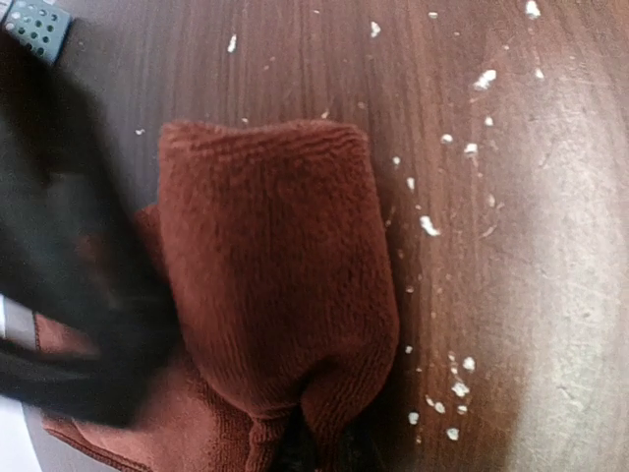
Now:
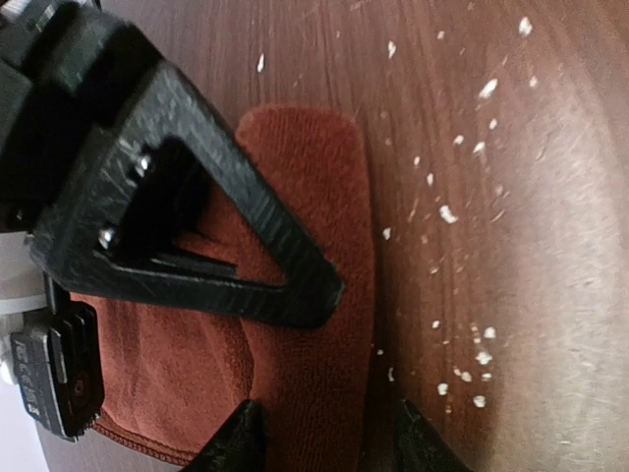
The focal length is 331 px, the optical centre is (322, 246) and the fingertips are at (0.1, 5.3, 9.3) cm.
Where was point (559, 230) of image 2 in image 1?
[558, 253]
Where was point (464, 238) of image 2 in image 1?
[446, 255]
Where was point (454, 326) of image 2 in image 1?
[429, 354]
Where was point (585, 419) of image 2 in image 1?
[566, 458]
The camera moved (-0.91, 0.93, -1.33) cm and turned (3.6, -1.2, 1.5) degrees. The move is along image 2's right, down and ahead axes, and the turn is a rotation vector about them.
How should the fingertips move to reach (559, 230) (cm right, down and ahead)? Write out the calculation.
Match in image 1: (558, 253)
Lens distortion: too large to triangulate
Estimated depth: about 8.3 cm
Right of the camera: about 7.2 cm
Down from the camera: about -0.5 cm
From the fingertips = (right, down, depth) - fingertips = (7.2, -0.5, 8.3) - (0.1, 5.3, 9.3) = (7.1, -5.8, -1.0) cm
Is that point where the fingertips would close? no
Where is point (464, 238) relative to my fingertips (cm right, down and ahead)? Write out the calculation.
Match in image 1: (446, 255)
Lens distortion: small
Without the rotation = (446, 255) rotated by (-3.6, 1.2, -1.5) degrees = (455, 273)
Shift in y = 273 - 238 = 35 px
Pixels from centre = 273 - 246 = 27 px
Depth = (focal length * move down - pixels from centre * move ahead) / shift = (331 * 0.93 - 27 * (-1.33)) / 35 = (307.83 - (-35.91)) / 35 = 343.74 / 35 = 9.8 cm
Right of the camera: about 4.5 cm
Down from the camera: about -0.2 cm
From the fingertips = (right, down, depth) - fingertips = (4.5, -0.2, 9.8) - (0.1, 5.3, 9.3) = (4.4, -5.5, 0.5) cm
Is that point where the fingertips would close? no
